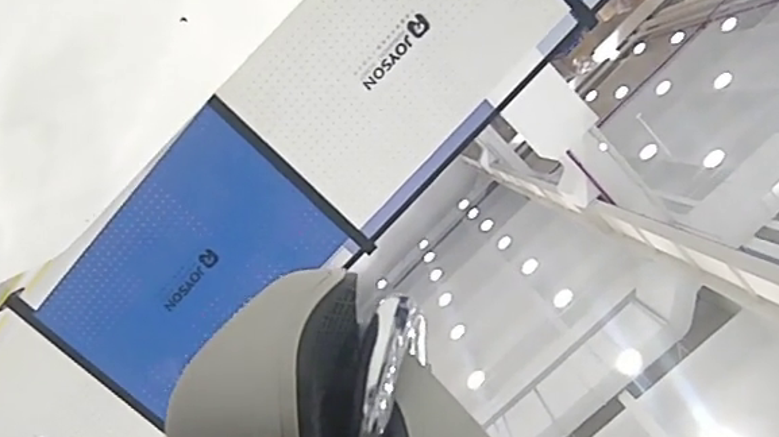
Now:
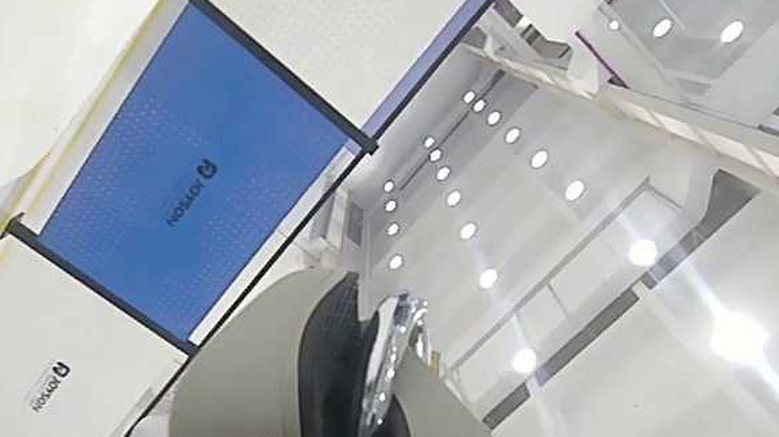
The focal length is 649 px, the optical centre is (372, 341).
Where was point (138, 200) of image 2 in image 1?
[139, 283]
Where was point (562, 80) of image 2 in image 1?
[553, 194]
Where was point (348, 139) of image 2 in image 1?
[348, 238]
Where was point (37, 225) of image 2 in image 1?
[35, 301]
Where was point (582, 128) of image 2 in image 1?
[571, 240]
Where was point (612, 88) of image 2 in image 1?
[600, 204]
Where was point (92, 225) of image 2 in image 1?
[90, 305]
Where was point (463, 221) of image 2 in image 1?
[453, 323]
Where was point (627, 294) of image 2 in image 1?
[613, 403]
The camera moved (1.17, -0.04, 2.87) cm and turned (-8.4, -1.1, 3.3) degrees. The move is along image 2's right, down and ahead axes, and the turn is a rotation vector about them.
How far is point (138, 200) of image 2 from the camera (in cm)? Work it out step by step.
In image 1: (139, 283)
Lens distortion: small
Without the rotation = (139, 283) rotated by (8.4, 1.1, -3.3) degrees = (142, 199)
Shift in x = 142 - 138 = 4 px, too small to triangulate
Depth by eye ≈ 323.8 cm
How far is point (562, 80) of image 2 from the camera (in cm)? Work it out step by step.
In image 1: (553, 194)
Lens distortion: small
Without the rotation = (553, 194) rotated by (8.4, 1.1, -3.3) degrees = (563, 77)
Shift in y = 77 - 80 = -3 px, too small to triangulate
Depth by eye ≈ 1073.1 cm
